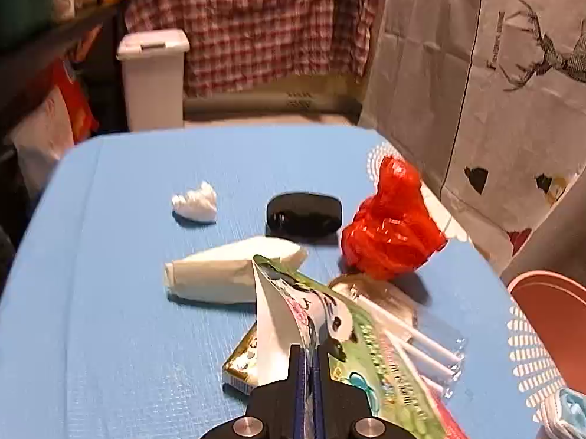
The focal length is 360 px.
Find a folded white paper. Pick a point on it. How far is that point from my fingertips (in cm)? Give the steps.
Where the fingertips would meet: pixel (309, 359), depth: about 13.1 cm
Folded white paper: pixel (232, 269), depth: about 24.7 cm
Forward = object depth - fingertip depth = 24.7 - 13.1 = 11.6 cm
Right of the fingertips: about -5.3 cm
Down from the fingertips: about -3.2 cm
Total distance = sqrt(forward^2 + right^2 + down^2) = sqrt(11.6^2 + (-5.3)^2 + (-3.2)^2) = 13.1 cm
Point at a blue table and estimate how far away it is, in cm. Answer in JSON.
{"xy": [102, 352], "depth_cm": 21.9}
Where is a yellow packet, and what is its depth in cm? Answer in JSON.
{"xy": [245, 359], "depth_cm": 21.1}
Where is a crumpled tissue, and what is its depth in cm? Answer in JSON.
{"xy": [195, 202], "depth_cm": 31.4}
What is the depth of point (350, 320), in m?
0.157
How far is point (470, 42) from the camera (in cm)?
59.0
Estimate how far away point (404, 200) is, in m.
0.255
